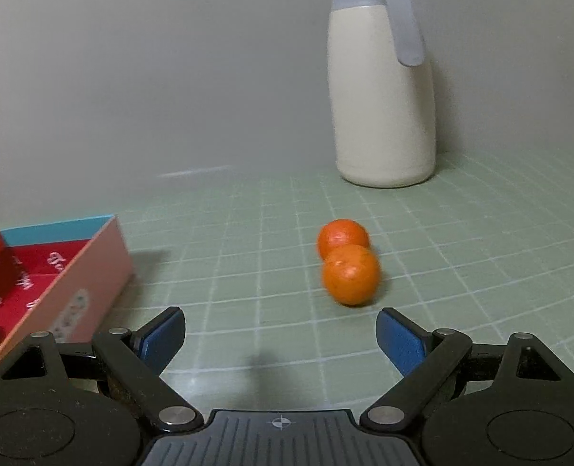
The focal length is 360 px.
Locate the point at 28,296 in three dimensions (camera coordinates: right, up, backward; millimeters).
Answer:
(-263, -66, -290)

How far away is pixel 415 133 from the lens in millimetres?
384

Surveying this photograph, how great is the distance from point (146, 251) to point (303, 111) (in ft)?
0.997

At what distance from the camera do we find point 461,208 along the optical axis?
346 millimetres

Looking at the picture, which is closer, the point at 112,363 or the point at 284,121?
the point at 112,363

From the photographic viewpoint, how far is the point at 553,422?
0.049 metres

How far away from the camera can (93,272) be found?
0.246 metres

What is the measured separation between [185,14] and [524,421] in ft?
1.849

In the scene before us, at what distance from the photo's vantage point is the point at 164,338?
11.4cm

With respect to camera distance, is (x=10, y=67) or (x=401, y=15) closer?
(x=401, y=15)

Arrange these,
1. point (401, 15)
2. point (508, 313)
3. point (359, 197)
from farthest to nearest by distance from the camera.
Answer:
point (359, 197) > point (401, 15) > point (508, 313)

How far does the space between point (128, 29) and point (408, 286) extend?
0.520 meters

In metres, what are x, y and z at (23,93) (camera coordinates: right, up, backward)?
(-0.472, 0.249, -0.472)

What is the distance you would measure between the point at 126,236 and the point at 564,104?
758 millimetres

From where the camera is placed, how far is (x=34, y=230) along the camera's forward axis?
30.4 centimetres

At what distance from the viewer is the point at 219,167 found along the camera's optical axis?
542 mm

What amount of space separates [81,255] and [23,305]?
12.8cm

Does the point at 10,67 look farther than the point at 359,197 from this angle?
Yes

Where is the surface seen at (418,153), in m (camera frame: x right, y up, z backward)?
(0.157, 0.093, -0.398)

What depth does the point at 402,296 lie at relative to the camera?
242mm

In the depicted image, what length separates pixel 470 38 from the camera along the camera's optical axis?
45.0cm

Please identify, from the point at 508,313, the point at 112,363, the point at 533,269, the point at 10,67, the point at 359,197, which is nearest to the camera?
the point at 112,363

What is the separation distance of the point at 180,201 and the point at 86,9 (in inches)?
14.31
